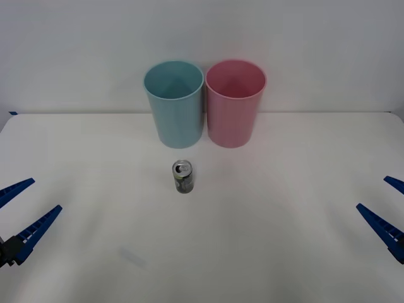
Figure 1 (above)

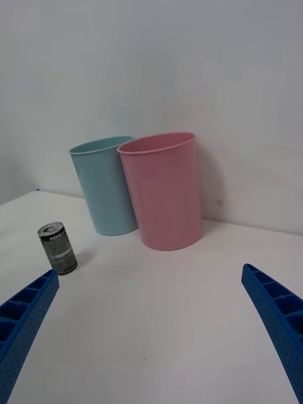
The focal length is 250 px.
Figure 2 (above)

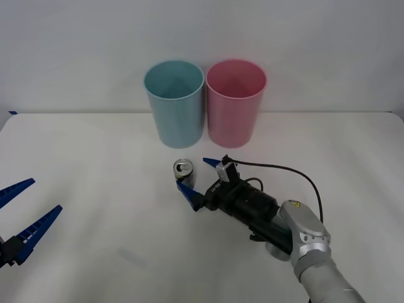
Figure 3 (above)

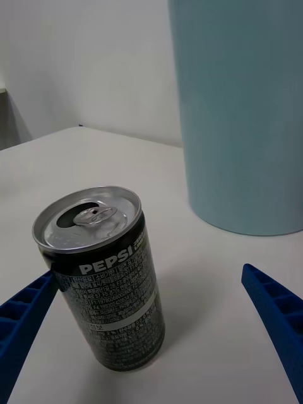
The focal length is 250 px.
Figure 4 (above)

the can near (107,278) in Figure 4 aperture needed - 48 mm
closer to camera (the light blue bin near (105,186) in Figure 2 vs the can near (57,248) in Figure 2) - the can
